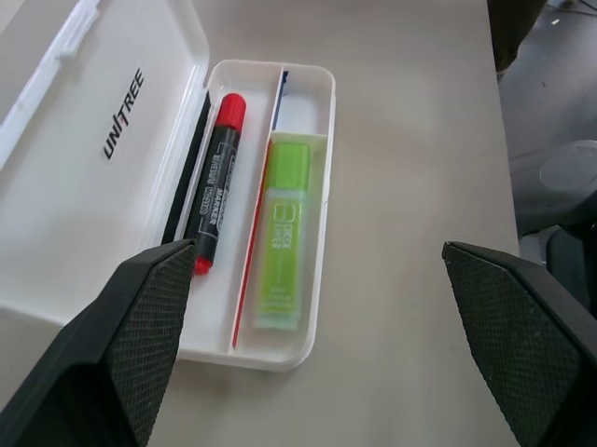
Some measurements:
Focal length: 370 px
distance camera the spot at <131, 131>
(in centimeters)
18.3 cm
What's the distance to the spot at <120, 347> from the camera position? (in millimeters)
60 mm
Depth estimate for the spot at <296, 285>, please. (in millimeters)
188 mm
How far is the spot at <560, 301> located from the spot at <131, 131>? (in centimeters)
18.6 cm
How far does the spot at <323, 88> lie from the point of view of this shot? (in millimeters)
249 mm
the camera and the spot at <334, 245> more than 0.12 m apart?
yep
